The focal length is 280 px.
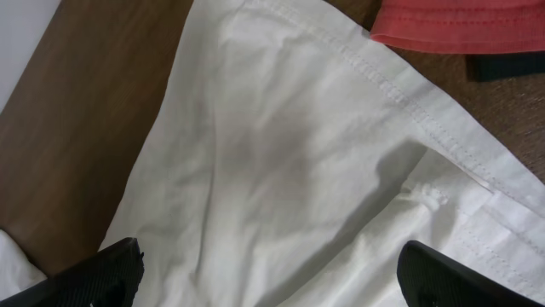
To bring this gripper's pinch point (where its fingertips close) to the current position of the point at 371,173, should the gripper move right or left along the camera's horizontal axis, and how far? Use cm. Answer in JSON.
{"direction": "right", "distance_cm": 6.2}

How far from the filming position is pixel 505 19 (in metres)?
0.128

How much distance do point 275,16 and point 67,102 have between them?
249 millimetres

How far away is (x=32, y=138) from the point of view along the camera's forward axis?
1.084 ft

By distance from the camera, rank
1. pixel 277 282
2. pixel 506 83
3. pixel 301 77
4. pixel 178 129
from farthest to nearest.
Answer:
1. pixel 178 129
2. pixel 277 282
3. pixel 301 77
4. pixel 506 83

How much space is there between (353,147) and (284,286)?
11.3 cm

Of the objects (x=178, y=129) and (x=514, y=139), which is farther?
(x=178, y=129)

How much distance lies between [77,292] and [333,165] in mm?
144

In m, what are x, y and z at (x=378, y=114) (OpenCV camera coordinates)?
(0.064, -0.022, 0.163)

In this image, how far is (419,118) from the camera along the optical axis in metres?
0.154

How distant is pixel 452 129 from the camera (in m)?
0.148

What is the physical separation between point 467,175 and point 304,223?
3.94 inches

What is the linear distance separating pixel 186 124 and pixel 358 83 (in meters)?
0.138

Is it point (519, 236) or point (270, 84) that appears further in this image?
point (270, 84)

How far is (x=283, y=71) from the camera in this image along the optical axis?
7.30 inches

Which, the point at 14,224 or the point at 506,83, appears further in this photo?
the point at 14,224

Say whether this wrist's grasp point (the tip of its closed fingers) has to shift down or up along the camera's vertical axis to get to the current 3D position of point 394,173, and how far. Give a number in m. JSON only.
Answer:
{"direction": "up", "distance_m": 0.023}

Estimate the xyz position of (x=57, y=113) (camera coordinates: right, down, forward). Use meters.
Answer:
(-0.236, -0.043, 0.303)

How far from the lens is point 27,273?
1.212 feet

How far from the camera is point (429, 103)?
15.1 centimetres

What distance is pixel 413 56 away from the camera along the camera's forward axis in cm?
15.2

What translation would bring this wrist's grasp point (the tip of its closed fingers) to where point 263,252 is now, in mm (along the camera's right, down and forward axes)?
(-5, 40, 112)

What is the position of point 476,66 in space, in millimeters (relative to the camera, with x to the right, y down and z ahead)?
(106, -44, 141)

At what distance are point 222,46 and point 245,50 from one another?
0.020m

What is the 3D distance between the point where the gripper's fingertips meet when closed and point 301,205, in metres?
0.097

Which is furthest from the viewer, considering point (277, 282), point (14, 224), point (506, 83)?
point (14, 224)

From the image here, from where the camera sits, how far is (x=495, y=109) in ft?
0.457
